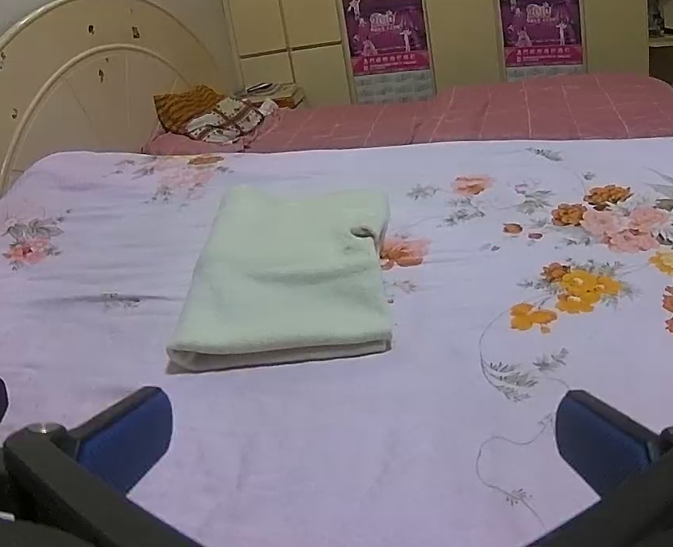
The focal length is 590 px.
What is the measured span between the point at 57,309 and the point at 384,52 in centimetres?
254.5

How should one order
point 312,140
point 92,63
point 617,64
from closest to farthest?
point 92,63, point 312,140, point 617,64

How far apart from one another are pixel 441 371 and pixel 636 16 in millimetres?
2830

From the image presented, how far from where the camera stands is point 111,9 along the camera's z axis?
6.085 ft

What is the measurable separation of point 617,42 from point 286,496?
293.2 centimetres

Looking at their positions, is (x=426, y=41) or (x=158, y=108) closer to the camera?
(x=158, y=108)

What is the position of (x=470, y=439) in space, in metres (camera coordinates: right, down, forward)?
(0.086, 0.109, 0.370)

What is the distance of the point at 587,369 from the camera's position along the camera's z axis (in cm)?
40.2

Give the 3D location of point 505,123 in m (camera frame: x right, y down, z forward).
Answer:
(0.524, -0.469, 1.761)

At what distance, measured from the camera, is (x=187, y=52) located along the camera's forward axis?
2.396 metres

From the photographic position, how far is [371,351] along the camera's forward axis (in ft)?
1.551

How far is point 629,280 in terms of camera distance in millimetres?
493

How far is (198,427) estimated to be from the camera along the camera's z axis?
42.1cm

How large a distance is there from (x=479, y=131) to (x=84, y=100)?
1.264m

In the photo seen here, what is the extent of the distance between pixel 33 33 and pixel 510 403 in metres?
1.701

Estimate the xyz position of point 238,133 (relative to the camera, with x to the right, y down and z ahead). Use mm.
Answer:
(-384, -537, 2228)

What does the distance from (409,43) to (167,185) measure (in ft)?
7.345

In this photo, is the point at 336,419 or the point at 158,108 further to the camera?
the point at 158,108

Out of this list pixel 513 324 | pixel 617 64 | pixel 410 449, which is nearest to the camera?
pixel 410 449

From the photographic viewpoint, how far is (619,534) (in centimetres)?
6.0

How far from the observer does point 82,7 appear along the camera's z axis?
1709 millimetres

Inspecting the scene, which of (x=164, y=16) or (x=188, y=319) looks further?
(x=164, y=16)

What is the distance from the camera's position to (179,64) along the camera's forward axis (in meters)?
2.333
